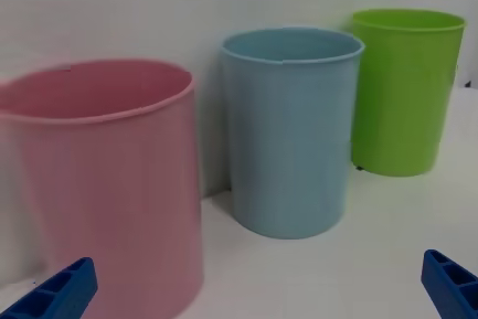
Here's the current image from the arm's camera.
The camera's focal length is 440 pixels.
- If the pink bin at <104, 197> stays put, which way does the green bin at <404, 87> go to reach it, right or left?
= left
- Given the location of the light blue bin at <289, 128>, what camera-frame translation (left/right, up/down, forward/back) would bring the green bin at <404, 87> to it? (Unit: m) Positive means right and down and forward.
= (-0.168, 0.062, -0.137)
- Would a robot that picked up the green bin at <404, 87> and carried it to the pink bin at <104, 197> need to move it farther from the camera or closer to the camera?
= closer
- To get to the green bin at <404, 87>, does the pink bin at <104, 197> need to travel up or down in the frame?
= up
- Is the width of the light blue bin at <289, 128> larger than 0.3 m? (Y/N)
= N.
